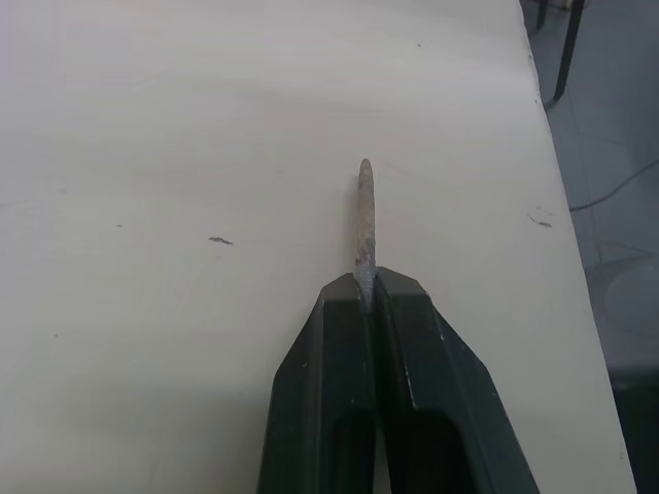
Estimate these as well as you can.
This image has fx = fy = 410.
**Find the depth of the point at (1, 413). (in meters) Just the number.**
0.082

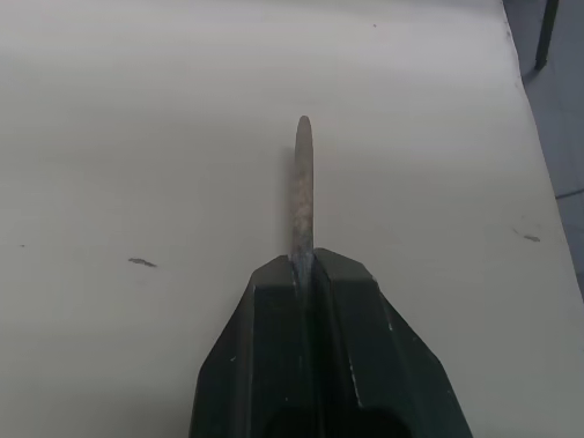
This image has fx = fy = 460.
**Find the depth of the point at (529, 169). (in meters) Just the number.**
0.141

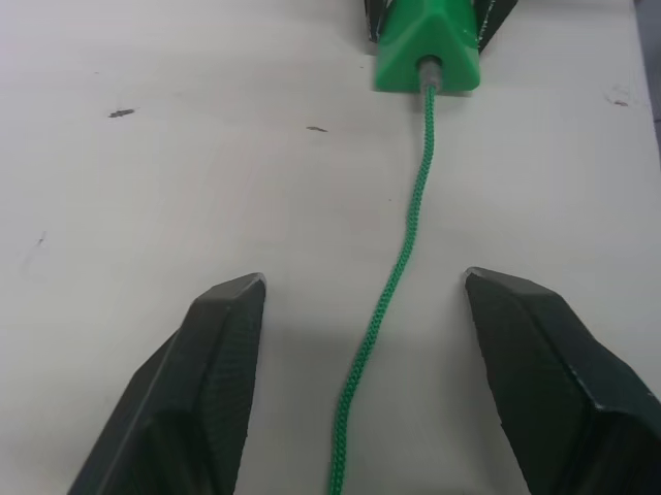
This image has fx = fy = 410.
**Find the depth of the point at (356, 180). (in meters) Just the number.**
0.118

